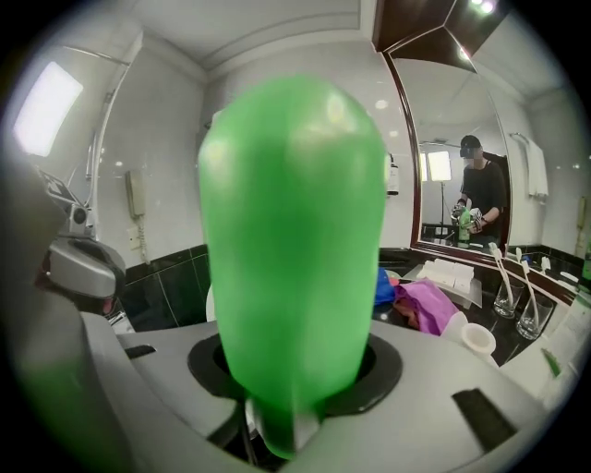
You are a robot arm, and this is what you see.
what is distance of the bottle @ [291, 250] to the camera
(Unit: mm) 41 mm
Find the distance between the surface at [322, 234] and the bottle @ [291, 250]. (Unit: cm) 1.1 cm
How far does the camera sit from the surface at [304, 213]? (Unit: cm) 3.9 cm
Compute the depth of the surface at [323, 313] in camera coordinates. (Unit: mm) 43 mm
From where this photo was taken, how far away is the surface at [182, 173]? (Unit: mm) 635 mm
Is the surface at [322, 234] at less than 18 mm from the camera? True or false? false
